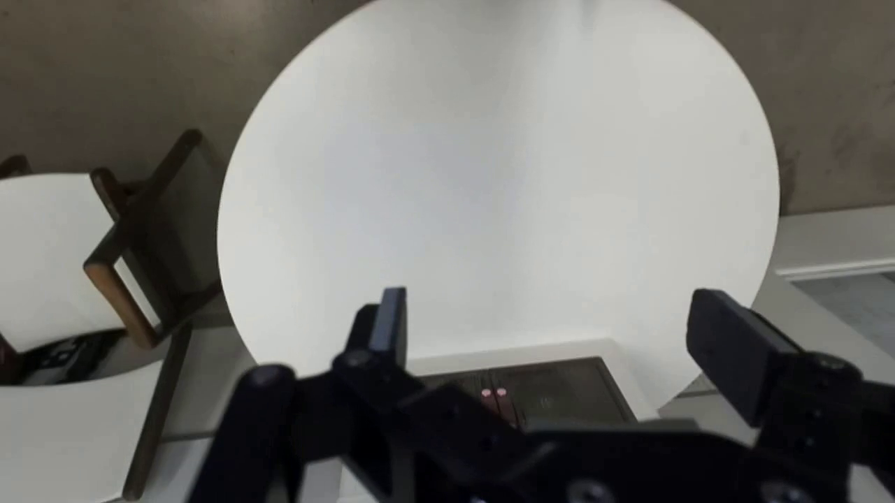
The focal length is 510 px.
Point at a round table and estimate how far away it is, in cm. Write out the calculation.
Pixel: (503, 175)
Opposite edges: (233, 156), (777, 225)
Span in pixels = √((777 − 233)² + (225 − 156)²) = 548 px
Real span ≈ 86.8 cm
Depth = focal length × real span / span in pixels = 510 × 86.8 / 548 = 80.8 cm
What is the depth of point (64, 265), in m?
1.244
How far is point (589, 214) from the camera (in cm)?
82.5
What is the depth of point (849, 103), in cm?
152.9
